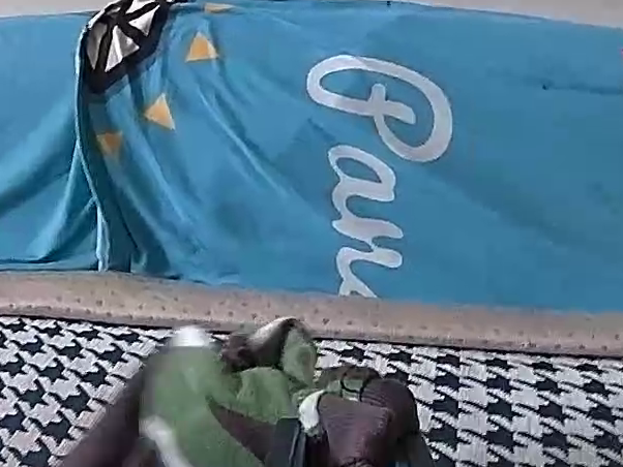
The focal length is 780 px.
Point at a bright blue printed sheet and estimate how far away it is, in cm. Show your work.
Location: (219, 138)
Edge pixels: (331, 291), (348, 1)
Size in pixels = sqrt((348 - 331)**2 + (291 - 1)**2) = 290 px
Actual size ~ 17.2 cm
Distance from the camera = focal length * actual size / size in pixels = 780 * 17.2 / 290 = 46.3 cm
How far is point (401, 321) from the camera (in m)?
0.42
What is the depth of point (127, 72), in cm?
43.9
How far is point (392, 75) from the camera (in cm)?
43.1
